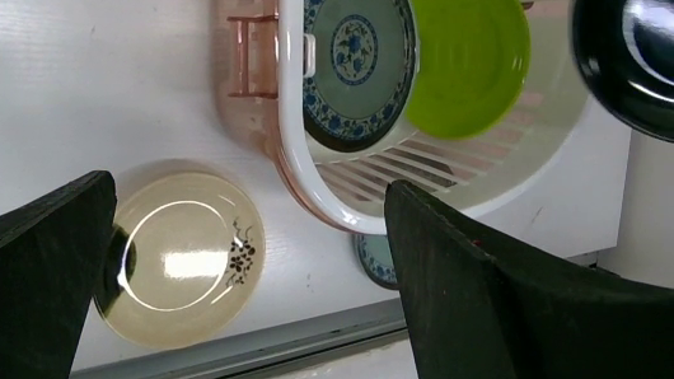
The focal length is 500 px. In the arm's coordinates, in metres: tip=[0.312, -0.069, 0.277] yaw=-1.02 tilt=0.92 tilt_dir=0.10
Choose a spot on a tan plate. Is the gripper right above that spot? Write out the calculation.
Tan plate: pixel (183, 265)
Going straight down, the gripper lands at: (87, 123)
Offset right in the image ~ 0.076 m
Offset up in the image ~ -0.124 m
Image right, in the arm's axes = (cos(yaw), sin(yaw)) = (cos(-1.02), sin(-1.02)) = (0.523, -0.852)
Image up, in the arm's axes = (-sin(yaw), cos(yaw)) = (0.852, 0.523)
Move = offset right * image right + offset up * image up = 0.076 * (0.523, -0.852) + (-0.124) * (0.852, 0.523) = (-0.066, -0.130) m
Goal = tip + move = (0.312, -0.069) + (-0.066, -0.130) = (0.246, -0.199) m
Distance to move = sqrt((-0.066)**2 + (-0.130)**2) = 0.146 m
Lined up (within 0.02 m)? 0.146 >= 0.02, so no
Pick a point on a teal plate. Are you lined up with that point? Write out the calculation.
Teal plate: pixel (359, 13)
Going straight down, the gripper lands at: (87, 123)
Offset right in the image ~ 0.173 m
Offset up in the image ~ 0.083 m
Image right, in the arm's axes = (cos(yaw), sin(yaw)) = (cos(-1.02), sin(-1.02)) = (0.523, -0.852)
Image up, in the arm's axes = (-sin(yaw), cos(yaw)) = (0.852, 0.523)
Move = offset right * image right + offset up * image up = 0.173 * (0.523, -0.852) + 0.083 * (0.852, 0.523) = (0.161, -0.104) m
Goal = tip + move = (0.312, -0.069) + (0.161, -0.104) = (0.473, -0.173) m
Distance to move = sqrt(0.161**2 + (-0.104)**2) = 0.192 m
Lined up (within 0.02 m)? 0.192 >= 0.02, so no
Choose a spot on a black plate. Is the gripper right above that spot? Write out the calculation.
Black plate: pixel (625, 4)
Going straight down, the gripper lands at: (87, 123)
Offset right in the image ~ 0.225 m
Offset up in the image ~ 0.074 m
Image right, in the arm's axes = (cos(yaw), sin(yaw)) = (cos(-1.02), sin(-1.02)) = (0.523, -0.852)
Image up, in the arm's axes = (-sin(yaw), cos(yaw)) = (0.852, 0.523)
Move = offset right * image right + offset up * image up = 0.225 * (0.523, -0.852) + 0.074 * (0.852, 0.523) = (0.181, -0.153) m
Goal = tip + move = (0.312, -0.069) + (0.181, -0.153) = (0.493, -0.222) m
Distance to move = sqrt(0.181**2 + (-0.153)**2) = 0.237 m
Lined up (within 0.02 m)? 0.237 >= 0.02, so no
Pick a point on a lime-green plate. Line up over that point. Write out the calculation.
Lime-green plate: pixel (472, 22)
Going straight down, the gripper lands at: (87, 123)
Offset right in the image ~ 0.293 m
Offset up in the image ~ 0.085 m
Image right, in the arm's axes = (cos(yaw), sin(yaw)) = (cos(-1.02), sin(-1.02)) = (0.523, -0.852)
Image up, in the arm's axes = (-sin(yaw), cos(yaw)) = (0.852, 0.523)
Move = offset right * image right + offset up * image up = 0.293 * (0.523, -0.852) + 0.085 * (0.852, 0.523) = (0.226, -0.205) m
Goal = tip + move = (0.312, -0.069) + (0.226, -0.205) = (0.538, -0.274) m
Distance to move = sqrt(0.226**2 + (-0.205)**2) = 0.305 m
Already lined up (within 0.02 m)? 0.305 >= 0.02, so no
